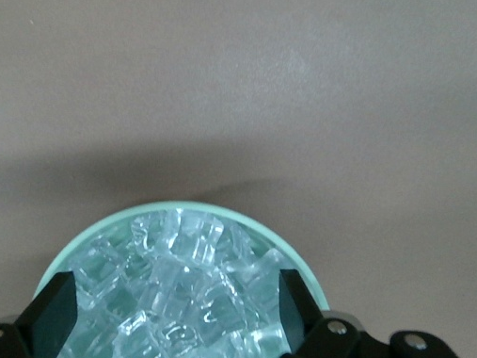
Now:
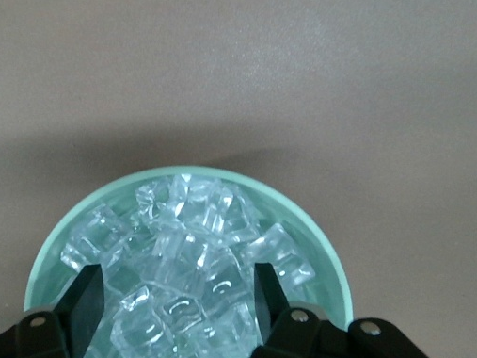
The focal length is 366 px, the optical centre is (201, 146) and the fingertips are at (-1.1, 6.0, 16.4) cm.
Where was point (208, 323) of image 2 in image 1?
[203, 348]
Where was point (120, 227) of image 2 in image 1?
[116, 257]
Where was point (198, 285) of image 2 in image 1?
[194, 313]
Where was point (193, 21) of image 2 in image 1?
[185, 61]
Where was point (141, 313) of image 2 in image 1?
[139, 337]
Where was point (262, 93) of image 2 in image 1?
[251, 128]
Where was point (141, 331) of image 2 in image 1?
[139, 354]
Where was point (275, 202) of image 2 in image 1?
[261, 234]
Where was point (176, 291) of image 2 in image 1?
[170, 316]
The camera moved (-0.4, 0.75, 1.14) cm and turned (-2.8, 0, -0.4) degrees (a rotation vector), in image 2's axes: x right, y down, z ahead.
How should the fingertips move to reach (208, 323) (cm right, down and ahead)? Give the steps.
In image 1: (203, 348)
Lens distortion: small
Corrected for the turn = (203, 348) rotated by (2.8, 0, 0.4) degrees = (202, 325)
Parallax in x = 202 - 208 = -6 px, too small to triangulate
Estimated depth ≈ 17.2 cm
Right of the camera = (x - centre x) · depth / focal length = (208 - 201) · 17.2 / 366 = 0.3 cm
Down from the camera = (y - centre y) · depth / focal length = (323 - 146) · 17.2 / 366 = 8.3 cm
From the fingertips = (right, down, depth) - fingertips = (0.3, 8.3, 17.2) - (-1.1, 6.0, 16.4) = (1.4, 2.3, 0.8) cm
Would closing now pinch that exact spot? no
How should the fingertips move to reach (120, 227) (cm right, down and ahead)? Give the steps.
In image 1: (116, 257)
Lens distortion: small
Corrected for the turn = (116, 257) rotated by (2.8, 0, 0.4) degrees = (116, 237)
Parallax in y = 237 - 227 = 10 px
Pixels from centre = 237 - 146 = 91 px
Depth = (focal length · move down - pixels from centre · move ahead) / parallax = (366 · 0.75 - 91 · 1.14) / 10 = (274.5 - 103.74) / 10 = 170.76 / 10 = 17.1 cm
Right of the camera = (x - centre x) · depth / focal length = (120 - 201) · 17.1 / 366 = -3.8 cm
Down from the camera = (y - centre y) · depth / focal length = (227 - 146) · 17.1 / 366 = 3.8 cm
From the fingertips = (right, down, depth) - fingertips = (-3.8, 3.8, 17.1) - (-1.1, 6.0, 16.4) = (-2.7, -2.2, 0.7) cm
Would closing now pinch that exact spot? no
